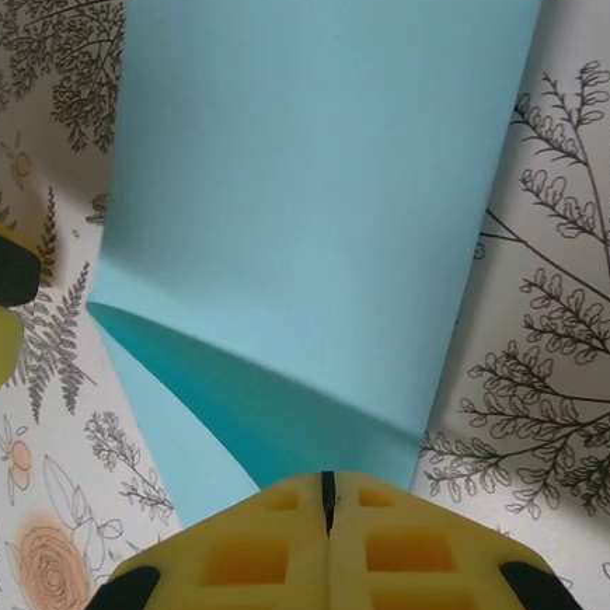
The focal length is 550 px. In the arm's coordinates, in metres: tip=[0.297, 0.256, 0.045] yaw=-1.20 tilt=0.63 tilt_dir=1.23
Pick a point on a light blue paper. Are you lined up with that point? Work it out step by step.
Light blue paper: pixel (314, 104)
Spot straight below the gripper: (392, 450)
Error right in the image ~ -0.016 m
Error up in the image ~ 0.077 m
Image right, in the arm's axes = (cos(yaw), sin(yaw)) = (cos(-1.20), sin(-1.20)) = (0.362, -0.932)
Image up, in the arm's axes = (-sin(yaw), cos(yaw)) = (0.932, 0.362)
Move = error right * image right + error up * image up = -0.016 * (0.362, -0.932) + 0.077 * (0.932, 0.362) = (0.066, 0.043) m
Goal = tip + move = (0.297, 0.256) + (0.066, 0.043) = (0.363, 0.299) m
Length of the move = sqrt(0.066**2 + 0.043**2) = 0.079 m
Lined up (within 0.02 m)? 0.079 >= 0.02, so no
